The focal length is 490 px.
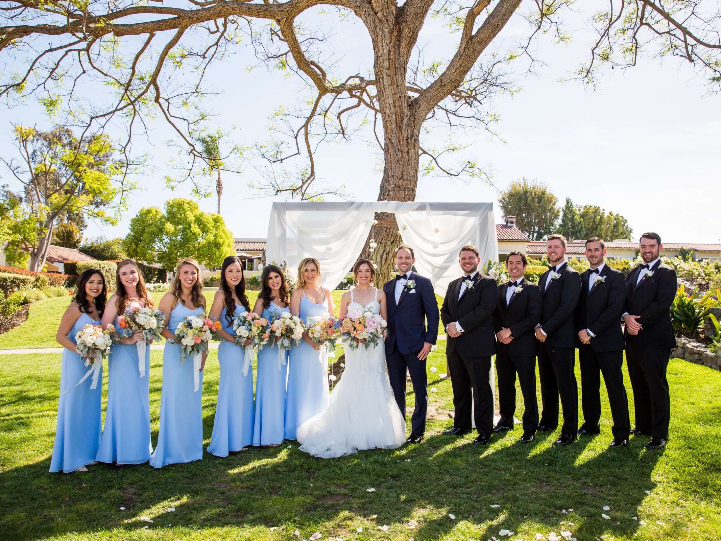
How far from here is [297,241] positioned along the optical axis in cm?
711

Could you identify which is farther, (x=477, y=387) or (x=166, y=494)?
(x=477, y=387)

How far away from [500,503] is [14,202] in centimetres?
2639

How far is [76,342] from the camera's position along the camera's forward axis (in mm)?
4955

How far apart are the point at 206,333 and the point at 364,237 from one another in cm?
282

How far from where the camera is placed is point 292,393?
5892 mm

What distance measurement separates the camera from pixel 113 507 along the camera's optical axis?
411 centimetres

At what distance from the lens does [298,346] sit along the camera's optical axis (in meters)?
5.89

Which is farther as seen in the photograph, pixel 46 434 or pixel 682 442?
pixel 46 434

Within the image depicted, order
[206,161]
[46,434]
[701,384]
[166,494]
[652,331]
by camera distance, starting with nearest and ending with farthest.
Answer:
[166,494]
[652,331]
[46,434]
[701,384]
[206,161]

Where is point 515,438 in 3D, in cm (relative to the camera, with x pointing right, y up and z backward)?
(179, -193, -561)

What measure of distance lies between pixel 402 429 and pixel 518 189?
2184 inches

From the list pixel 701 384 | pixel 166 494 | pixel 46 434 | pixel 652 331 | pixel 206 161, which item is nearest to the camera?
pixel 166 494

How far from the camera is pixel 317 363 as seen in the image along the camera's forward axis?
593 cm

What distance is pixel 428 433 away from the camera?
5.94 metres

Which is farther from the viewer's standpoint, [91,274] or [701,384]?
[701,384]

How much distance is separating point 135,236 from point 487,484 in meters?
34.8

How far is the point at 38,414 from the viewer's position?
7.22 metres

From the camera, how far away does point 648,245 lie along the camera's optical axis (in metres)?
5.22

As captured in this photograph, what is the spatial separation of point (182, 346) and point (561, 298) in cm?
408

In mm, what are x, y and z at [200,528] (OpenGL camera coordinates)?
(-1194, -1933, -3728)

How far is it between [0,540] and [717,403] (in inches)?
320

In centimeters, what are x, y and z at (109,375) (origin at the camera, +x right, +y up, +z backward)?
(-242, -101, -483)
